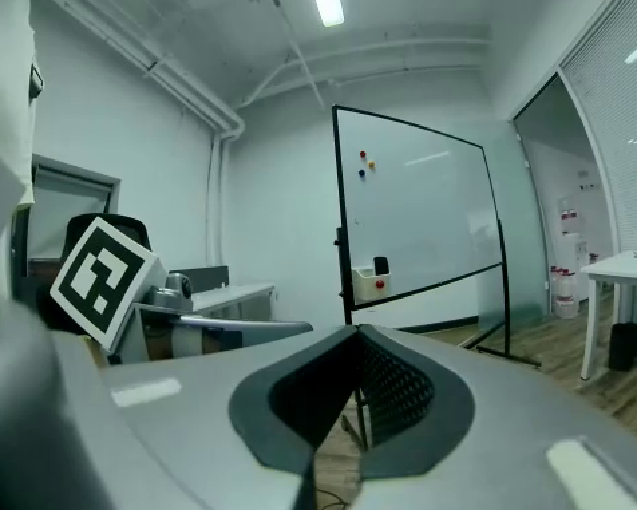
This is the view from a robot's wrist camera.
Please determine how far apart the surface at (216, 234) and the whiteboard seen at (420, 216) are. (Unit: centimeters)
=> About 251.1 cm.
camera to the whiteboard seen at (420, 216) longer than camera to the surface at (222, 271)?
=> nope
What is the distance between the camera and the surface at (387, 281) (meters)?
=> 0.715 m from the camera.
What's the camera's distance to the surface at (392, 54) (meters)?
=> Depth: 1.744 m.
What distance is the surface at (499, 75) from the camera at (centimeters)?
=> It's 124.7 cm away.
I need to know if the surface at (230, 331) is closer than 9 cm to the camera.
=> nope
